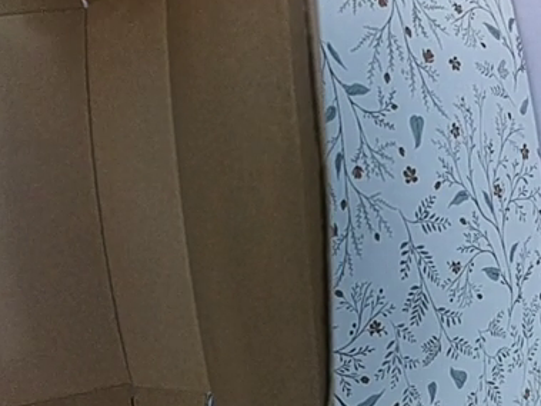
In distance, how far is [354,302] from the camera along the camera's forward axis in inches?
15.91

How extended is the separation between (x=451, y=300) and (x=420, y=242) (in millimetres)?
74

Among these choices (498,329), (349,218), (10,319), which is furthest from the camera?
(498,329)

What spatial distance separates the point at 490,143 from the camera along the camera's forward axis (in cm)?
49.3

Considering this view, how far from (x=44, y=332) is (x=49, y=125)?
0.126 metres

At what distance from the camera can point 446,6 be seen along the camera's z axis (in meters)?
0.474

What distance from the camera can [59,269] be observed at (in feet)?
0.914

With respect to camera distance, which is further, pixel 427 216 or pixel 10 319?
pixel 427 216

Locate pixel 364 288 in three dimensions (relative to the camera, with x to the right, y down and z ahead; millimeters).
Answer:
(80, 73, 408)

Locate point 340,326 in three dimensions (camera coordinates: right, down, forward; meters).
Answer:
(0.058, 0.104, 0.397)

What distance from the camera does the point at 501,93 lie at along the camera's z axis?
1.666 feet

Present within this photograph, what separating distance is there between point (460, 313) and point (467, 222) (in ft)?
0.310

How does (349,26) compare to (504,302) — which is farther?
(504,302)

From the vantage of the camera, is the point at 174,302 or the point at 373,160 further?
the point at 373,160

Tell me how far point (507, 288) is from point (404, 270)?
161 millimetres

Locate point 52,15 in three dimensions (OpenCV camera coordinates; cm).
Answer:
(-13.7, -11.5, 26.7)

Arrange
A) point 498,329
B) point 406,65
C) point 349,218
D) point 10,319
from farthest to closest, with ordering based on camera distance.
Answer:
point 498,329 → point 406,65 → point 349,218 → point 10,319

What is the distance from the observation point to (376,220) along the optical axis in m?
0.417

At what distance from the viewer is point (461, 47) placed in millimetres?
481

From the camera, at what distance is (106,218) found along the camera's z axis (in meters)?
0.286

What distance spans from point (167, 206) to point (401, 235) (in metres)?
0.233

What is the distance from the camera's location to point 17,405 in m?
0.262

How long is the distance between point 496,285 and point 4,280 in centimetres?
46.6
